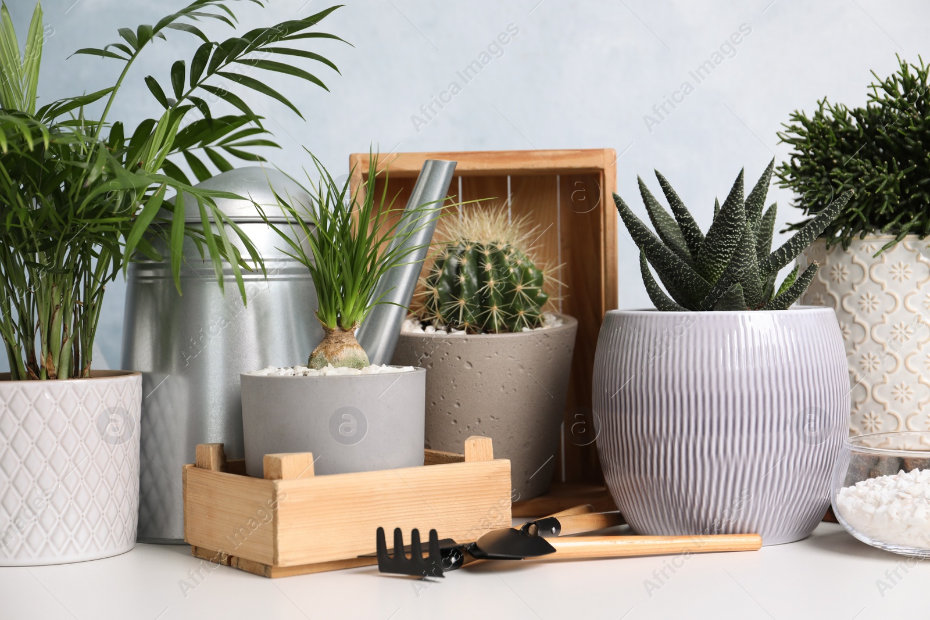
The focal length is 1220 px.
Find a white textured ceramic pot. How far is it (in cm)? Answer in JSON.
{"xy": [722, 418], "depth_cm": 64.0}
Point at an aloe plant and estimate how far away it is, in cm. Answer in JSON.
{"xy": [722, 250], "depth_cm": 65.6}
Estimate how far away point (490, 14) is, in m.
0.956
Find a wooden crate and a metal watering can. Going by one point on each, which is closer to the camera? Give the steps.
Wooden crate: at (561, 241), depth ≈ 86.4 cm
Metal watering can: at (237, 333), depth ≈ 68.4 cm
Compare the depths: 68.4 < 86.4
Closer: metal watering can
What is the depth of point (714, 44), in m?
0.948
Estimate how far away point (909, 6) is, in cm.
94.7
